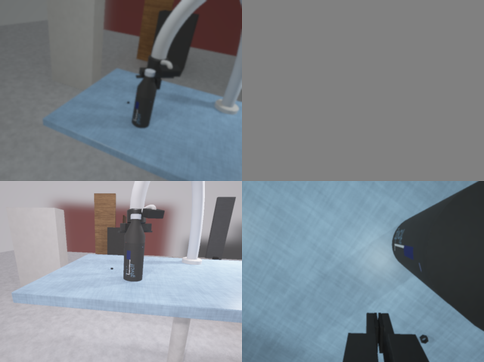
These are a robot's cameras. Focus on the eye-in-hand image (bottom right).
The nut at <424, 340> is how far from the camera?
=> ~20.4 centimetres
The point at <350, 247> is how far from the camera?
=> ~18.5 centimetres
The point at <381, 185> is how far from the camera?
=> ~16.9 centimetres
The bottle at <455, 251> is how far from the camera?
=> ~4.7 centimetres
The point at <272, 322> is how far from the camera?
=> ~21.2 centimetres
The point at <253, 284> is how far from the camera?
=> ~20.1 centimetres
